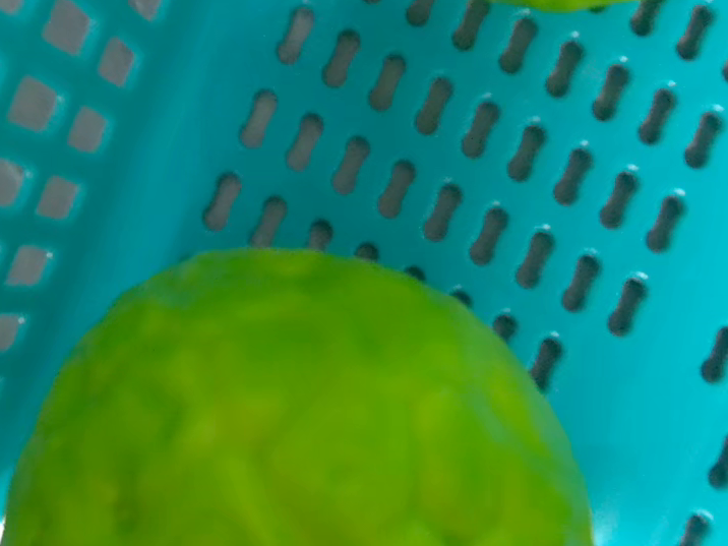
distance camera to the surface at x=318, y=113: 0.12 m
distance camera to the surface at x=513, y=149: 0.12 m
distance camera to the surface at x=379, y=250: 0.12 m
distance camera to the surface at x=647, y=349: 0.12 m
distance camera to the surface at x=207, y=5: 0.11 m
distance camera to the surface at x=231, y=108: 0.12 m
